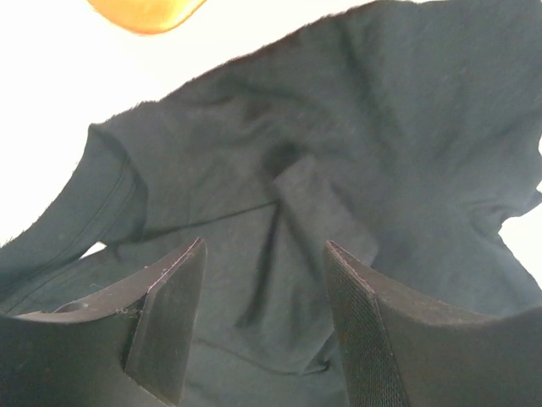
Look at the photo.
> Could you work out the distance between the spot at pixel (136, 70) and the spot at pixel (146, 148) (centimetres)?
4.4 centimetres
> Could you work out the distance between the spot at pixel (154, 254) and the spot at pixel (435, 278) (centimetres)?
24.5 centimetres
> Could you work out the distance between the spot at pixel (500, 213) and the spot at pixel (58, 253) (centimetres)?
35.0 centimetres
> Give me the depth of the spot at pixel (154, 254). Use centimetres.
21.4 centimetres
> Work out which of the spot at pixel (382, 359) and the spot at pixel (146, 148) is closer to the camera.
The spot at pixel (382, 359)
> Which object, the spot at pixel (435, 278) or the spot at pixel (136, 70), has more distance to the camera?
The spot at pixel (435, 278)
